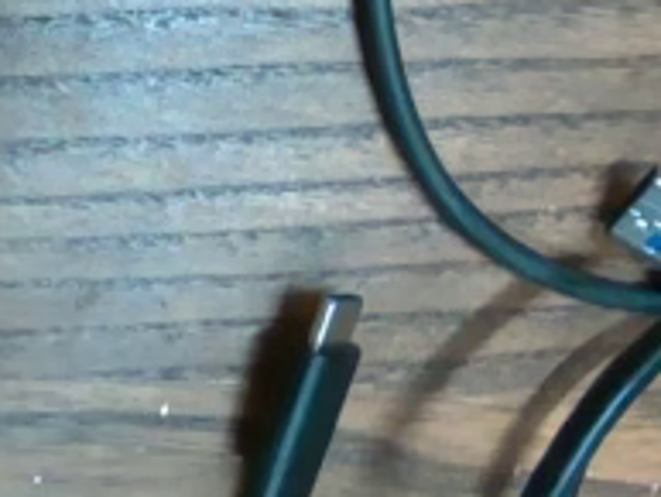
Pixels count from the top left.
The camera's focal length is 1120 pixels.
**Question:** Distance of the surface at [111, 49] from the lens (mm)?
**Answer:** 139 mm

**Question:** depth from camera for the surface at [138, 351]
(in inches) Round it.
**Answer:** 6 in

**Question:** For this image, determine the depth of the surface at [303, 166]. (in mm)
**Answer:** 151 mm

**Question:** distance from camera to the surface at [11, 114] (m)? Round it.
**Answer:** 0.14 m

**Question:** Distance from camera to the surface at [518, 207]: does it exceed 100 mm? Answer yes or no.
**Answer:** yes

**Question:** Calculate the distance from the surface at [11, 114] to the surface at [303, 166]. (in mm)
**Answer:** 39 mm

